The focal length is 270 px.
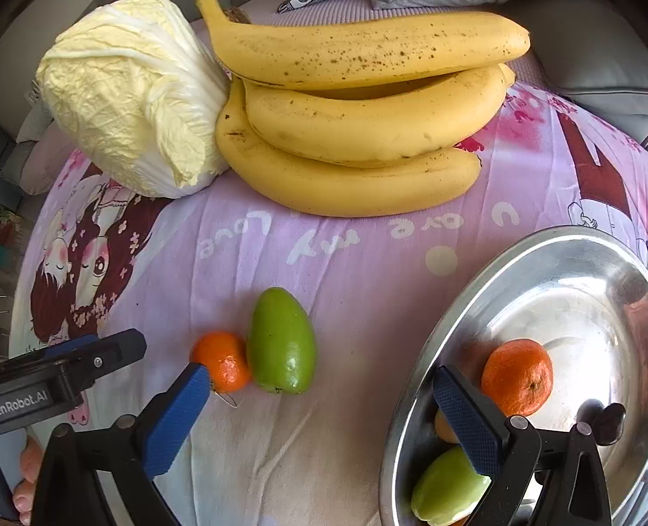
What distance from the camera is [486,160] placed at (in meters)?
0.163

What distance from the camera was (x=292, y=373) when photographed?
0.120 meters

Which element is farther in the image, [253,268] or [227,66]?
[253,268]

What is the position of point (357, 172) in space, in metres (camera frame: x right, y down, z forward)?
(0.019, -0.052, 0.147)

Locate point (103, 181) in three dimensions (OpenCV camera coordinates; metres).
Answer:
(-0.283, -0.114, 0.250)

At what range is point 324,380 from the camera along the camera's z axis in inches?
5.44

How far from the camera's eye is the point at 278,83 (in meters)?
0.114

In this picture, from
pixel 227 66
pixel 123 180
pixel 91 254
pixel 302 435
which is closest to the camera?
pixel 227 66

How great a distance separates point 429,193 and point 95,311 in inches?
11.97

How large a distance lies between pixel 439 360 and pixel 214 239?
0.159 meters

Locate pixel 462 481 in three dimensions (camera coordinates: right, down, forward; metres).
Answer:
(0.065, 0.098, 0.080)

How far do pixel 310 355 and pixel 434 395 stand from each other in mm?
65

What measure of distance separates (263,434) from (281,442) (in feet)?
0.039

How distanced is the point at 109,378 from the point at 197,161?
203 mm

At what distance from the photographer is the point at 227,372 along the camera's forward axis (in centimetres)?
12.5

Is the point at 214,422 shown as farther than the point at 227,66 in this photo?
Yes

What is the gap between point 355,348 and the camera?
0.140 m

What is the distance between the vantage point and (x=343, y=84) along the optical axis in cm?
11.5

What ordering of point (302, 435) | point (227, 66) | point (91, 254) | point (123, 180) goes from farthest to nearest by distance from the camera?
point (91, 254) > point (123, 180) > point (302, 435) > point (227, 66)

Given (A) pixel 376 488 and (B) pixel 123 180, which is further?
(B) pixel 123 180

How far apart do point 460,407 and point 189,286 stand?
0.176 m

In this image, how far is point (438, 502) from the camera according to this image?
7.8cm

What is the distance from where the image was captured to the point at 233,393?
0.477ft
